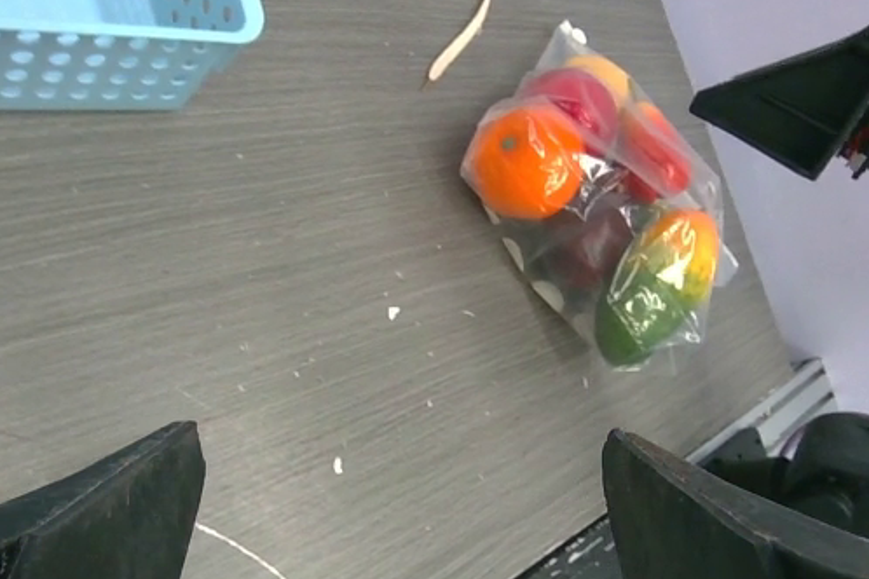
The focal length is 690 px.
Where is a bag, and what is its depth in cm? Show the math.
Pixel: (604, 204)
Opposite edges: (506, 99), (706, 321)
Size in pixels = √((706 - 506)² + (321 - 99)²) = 299 px
Physical size ≈ 20.4 cm
Depth = focal length × physical size / size in pixels = 690 × 20.4 / 299 = 47.1 cm
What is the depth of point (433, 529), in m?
0.42
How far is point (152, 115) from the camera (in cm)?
36.8
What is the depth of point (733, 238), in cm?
74.8
